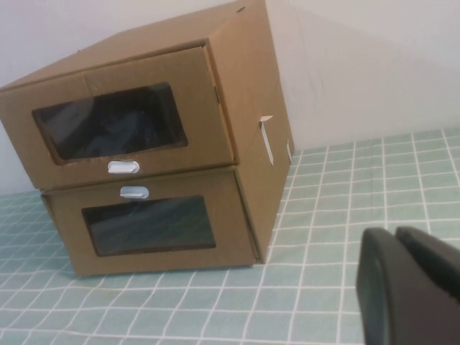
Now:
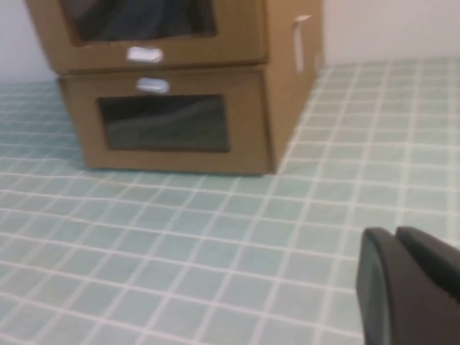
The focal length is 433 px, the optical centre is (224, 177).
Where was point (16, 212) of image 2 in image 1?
[10, 331]
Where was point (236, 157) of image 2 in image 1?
[224, 251]
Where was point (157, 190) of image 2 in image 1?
[149, 292]
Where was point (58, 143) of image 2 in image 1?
[47, 253]
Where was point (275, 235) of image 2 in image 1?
[271, 328]
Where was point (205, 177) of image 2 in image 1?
[196, 273]
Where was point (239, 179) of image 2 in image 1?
[229, 272]
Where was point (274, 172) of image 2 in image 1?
[262, 262]
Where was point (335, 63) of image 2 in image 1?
[305, 149]
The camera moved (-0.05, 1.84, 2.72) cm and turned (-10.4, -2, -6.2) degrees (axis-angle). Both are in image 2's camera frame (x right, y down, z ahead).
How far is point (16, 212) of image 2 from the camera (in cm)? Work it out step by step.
Same point in image 1: (10, 331)
Lens distortion: small
Without the rotation = (10, 331) rotated by (10.4, 2, 6.2) degrees = (26, 224)
Disparity in y = 224 − 212 = 12 px
Pixels from centre = 224 − 177 = 47 px
Depth = (focal length × move down − pixels from centre × move ahead) / disparity = (433 × 1.84 − 47 × 2.72) / 12 = (796.72 − 127.84) / 12 = 668.88 / 12 = 55.7 cm
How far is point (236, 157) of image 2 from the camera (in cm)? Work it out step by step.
Same point in image 1: (224, 251)
Lens distortion: small
Without the rotation = (224, 251) rotated by (10.4, 2, 6.2) degrees = (235, 172)
Disparity in y = 172 − 157 = 15 px
Pixels from centre = 172 − 177 = -5 px
Depth = (focal length × move down − pixels from centre × move ahead) / disparity = (433 × 1.84 − (-5) × 2.72) / 15 = (796.72 − (-13.6)) / 15 = 810.32 / 15 = 54.0 cm
